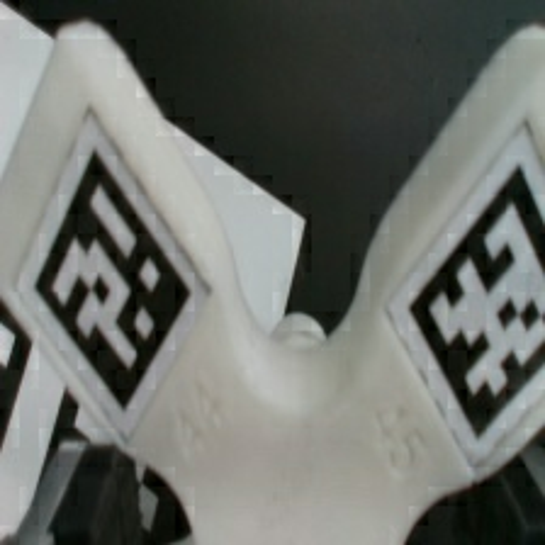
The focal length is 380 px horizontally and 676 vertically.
What is the distance between pixel x=334, y=193 and pixel x=434, y=122, measured point to point in centimeters? Answer in JSON. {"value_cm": 3.4}
Estimate depth: pixel x=263, y=139. Measure in centimeters. Answer in JSON. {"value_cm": 12.6}
Estimate how far from the lens pixel x=225, y=91 is. Measure in centimeters. Answer in JSON. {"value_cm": 12.9}
